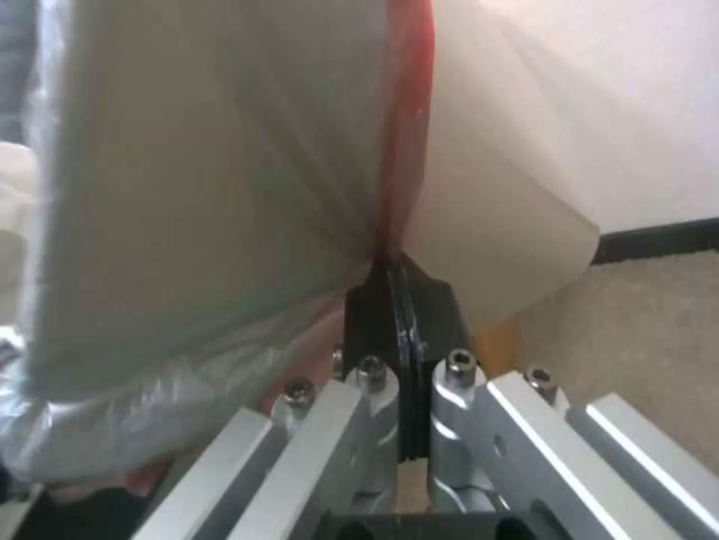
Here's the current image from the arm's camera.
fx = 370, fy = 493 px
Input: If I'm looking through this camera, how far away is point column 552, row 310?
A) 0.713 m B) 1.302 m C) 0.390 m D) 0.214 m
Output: A) 0.713 m
